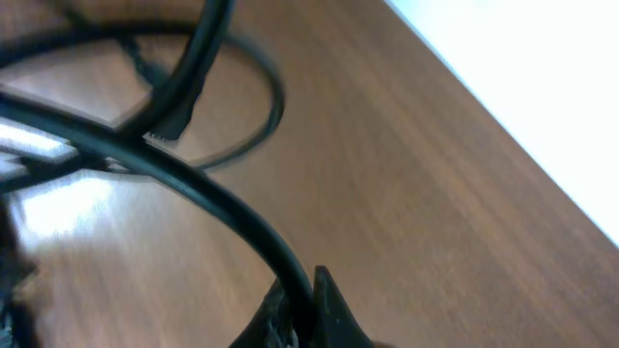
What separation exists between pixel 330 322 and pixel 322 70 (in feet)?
1.710

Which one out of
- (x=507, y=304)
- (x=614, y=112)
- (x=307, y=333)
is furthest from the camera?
(x=507, y=304)

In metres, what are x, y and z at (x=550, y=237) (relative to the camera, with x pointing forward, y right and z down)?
(0.435, 0.342, 0.091)

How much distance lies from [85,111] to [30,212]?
7.08 inches

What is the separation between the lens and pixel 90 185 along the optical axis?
0.488 meters

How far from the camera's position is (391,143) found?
19.33 inches

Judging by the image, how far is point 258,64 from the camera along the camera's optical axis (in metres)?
0.549

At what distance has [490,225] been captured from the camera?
0.444m

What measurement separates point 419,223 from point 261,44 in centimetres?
40.4

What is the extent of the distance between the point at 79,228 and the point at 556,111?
0.688 meters

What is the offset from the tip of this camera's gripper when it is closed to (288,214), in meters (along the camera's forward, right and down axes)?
(0.366, -0.026, 0.026)

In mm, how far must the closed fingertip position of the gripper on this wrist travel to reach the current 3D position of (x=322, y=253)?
355

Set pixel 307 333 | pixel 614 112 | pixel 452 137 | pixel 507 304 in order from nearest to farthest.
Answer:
pixel 307 333
pixel 614 112
pixel 507 304
pixel 452 137

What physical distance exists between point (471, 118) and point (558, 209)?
17.9cm

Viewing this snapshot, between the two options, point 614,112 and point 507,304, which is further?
point 507,304

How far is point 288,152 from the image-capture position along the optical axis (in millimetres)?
493

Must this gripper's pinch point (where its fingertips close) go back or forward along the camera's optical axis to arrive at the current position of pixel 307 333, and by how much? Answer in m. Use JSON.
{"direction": "back", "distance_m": 0.021}

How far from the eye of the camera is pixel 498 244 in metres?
0.435

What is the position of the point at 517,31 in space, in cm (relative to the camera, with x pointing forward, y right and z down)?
(39.4, 26.8, -17.9)

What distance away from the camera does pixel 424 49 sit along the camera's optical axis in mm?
546

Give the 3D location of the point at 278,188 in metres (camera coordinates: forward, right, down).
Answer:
(0.475, -0.043, 0.023)

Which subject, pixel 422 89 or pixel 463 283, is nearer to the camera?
pixel 463 283

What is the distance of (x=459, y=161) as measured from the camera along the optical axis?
1.565ft

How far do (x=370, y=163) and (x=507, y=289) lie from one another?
0.817 ft

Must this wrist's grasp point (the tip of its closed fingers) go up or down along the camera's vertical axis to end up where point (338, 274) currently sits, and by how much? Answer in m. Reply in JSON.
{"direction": "down", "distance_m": 0.105}

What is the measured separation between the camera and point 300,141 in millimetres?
498
